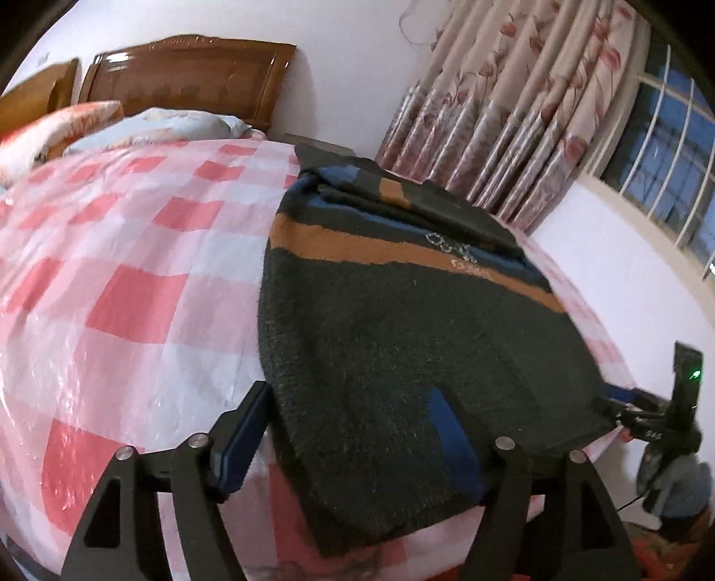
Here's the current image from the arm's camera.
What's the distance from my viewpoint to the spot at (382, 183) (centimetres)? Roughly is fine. Looks like 36 cm.
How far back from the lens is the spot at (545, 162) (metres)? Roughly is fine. Approximately 0.55 m.
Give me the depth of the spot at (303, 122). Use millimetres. Depth: 1456 mm.
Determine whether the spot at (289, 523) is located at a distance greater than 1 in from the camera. yes
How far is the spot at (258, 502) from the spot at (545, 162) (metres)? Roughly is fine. Close to 0.91 m.
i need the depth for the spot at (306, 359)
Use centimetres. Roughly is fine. I'd estimate 14 cm.
